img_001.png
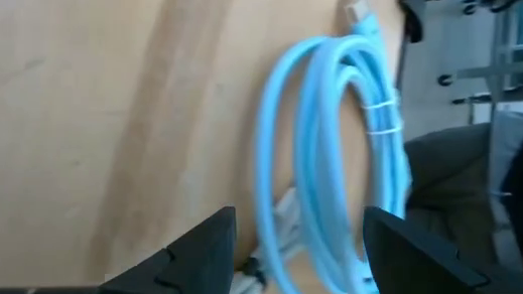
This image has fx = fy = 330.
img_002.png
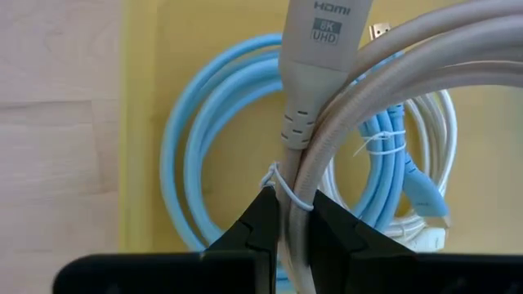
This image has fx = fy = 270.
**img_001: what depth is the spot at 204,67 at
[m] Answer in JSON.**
{"answer_m": 0.119}

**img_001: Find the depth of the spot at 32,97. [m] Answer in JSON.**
{"answer_m": 0.082}

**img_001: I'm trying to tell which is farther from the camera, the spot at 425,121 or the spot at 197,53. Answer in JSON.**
{"answer": "spot at 425,121"}

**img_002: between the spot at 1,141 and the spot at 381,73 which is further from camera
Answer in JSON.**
{"answer": "spot at 1,141"}

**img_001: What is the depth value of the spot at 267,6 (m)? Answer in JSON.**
{"answer_m": 0.144}

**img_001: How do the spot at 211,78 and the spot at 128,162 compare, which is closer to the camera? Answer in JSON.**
{"answer": "spot at 128,162"}

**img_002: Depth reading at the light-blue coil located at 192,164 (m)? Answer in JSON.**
{"answer_m": 0.119}

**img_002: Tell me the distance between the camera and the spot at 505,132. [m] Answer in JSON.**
{"answer_m": 0.239}

